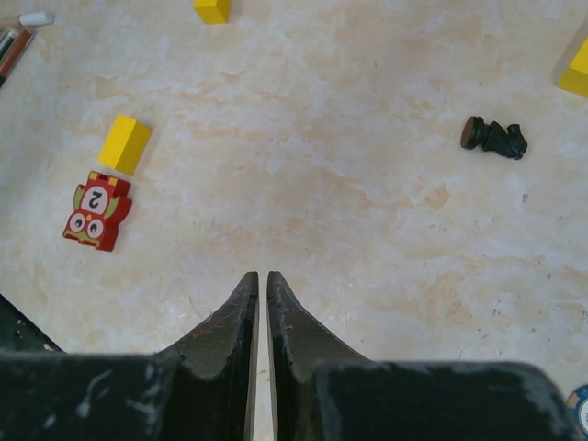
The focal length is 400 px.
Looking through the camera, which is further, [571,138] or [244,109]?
[244,109]

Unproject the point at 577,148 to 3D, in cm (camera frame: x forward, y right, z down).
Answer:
(28.4, 19.7, -5.0)

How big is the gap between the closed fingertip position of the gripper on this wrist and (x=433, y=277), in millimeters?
183

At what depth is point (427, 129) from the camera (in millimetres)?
315

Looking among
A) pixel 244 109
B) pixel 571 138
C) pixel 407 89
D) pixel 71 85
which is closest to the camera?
pixel 571 138

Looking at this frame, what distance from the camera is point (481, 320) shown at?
278 mm

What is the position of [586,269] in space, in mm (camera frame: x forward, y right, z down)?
(268, 192, 32)

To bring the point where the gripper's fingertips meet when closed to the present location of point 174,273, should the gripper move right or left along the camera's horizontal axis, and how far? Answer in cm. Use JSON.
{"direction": "left", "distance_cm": 9.5}

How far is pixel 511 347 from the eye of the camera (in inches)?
10.63

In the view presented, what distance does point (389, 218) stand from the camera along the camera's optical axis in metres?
0.309

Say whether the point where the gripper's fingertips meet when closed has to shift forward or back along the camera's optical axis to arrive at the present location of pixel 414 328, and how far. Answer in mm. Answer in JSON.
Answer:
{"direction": "forward", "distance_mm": 140}

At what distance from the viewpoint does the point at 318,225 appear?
322mm

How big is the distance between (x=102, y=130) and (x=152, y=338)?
0.221 m

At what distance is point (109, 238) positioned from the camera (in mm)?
362

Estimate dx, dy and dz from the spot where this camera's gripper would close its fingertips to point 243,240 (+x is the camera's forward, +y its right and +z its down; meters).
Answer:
(0.188, -0.031, -0.005)

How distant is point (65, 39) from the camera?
445 millimetres

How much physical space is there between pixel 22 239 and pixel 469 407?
1.571ft

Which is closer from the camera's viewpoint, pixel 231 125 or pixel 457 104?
pixel 457 104

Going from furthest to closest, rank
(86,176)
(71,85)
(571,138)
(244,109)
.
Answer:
1. (71,85)
2. (86,176)
3. (244,109)
4. (571,138)

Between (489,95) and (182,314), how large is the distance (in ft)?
0.994

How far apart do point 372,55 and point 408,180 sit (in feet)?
0.376

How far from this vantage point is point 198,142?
36.8 centimetres

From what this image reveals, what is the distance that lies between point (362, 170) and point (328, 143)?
37mm

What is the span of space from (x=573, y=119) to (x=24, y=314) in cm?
50.8

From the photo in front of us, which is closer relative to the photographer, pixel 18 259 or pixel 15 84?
pixel 18 259

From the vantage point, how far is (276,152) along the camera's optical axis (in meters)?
0.345

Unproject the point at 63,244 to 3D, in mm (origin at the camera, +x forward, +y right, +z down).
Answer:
(387, -232, 25)
